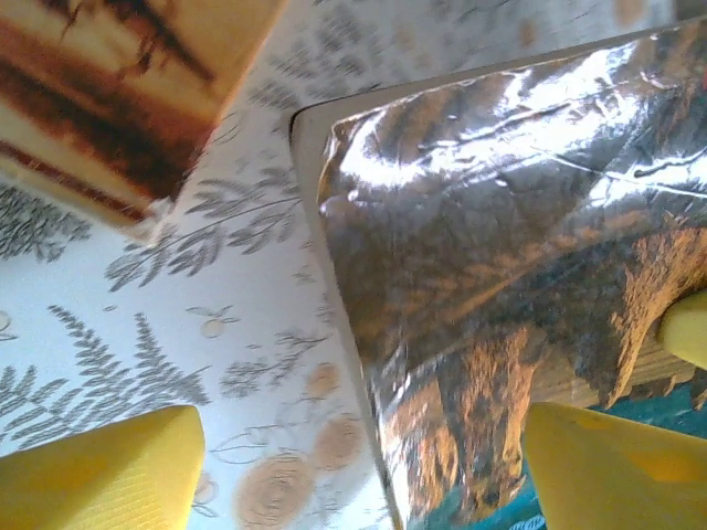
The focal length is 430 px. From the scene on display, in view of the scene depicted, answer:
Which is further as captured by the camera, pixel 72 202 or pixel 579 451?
pixel 72 202

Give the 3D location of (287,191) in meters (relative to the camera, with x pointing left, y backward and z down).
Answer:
(0.033, -0.204, -0.035)

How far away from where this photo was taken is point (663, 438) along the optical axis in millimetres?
72

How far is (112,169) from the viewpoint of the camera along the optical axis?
141mm

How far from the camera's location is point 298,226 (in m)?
0.21

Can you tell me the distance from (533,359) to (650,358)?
43 mm

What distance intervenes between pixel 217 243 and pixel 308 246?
0.150 ft

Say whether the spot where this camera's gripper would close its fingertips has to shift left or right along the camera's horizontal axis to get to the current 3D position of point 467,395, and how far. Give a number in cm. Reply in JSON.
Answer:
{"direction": "right", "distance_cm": 2.8}

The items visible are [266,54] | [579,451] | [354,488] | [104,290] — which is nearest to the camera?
[579,451]

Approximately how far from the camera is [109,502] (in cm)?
6.2

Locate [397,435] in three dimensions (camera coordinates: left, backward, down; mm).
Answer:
(-10, -112, 44)

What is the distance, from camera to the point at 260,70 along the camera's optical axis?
192mm

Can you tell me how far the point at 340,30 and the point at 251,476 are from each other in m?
0.22

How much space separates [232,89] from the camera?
0.540 ft

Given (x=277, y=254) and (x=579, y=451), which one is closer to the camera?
(x=579, y=451)

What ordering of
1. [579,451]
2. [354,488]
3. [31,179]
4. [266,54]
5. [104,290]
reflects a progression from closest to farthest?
[579,451], [31,179], [104,290], [266,54], [354,488]

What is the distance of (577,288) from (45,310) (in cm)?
17.0

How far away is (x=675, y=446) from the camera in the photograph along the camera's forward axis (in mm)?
70

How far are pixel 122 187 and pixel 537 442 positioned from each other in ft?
0.47

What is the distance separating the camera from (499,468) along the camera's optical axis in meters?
0.14

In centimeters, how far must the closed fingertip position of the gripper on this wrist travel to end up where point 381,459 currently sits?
2.8

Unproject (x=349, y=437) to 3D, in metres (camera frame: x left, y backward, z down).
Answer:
(0.004, -0.234, 0.094)

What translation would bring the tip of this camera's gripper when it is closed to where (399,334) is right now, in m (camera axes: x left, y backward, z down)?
(-0.008, -0.006, -0.019)

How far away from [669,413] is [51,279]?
0.714 ft

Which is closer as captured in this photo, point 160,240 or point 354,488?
point 160,240

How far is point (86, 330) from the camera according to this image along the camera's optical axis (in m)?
0.16

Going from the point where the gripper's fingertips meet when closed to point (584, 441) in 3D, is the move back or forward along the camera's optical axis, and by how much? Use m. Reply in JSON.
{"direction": "back", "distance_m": 0.022}
